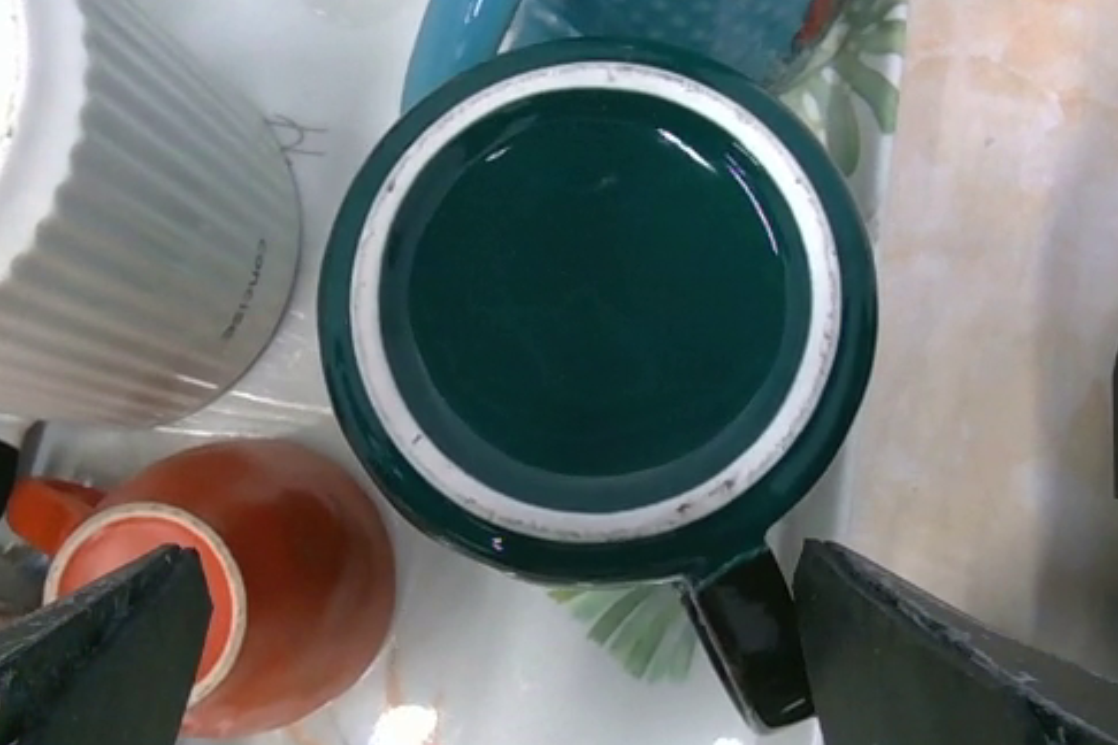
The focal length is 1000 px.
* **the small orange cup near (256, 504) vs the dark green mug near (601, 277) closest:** the dark green mug
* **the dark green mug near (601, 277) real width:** 0.08 meters
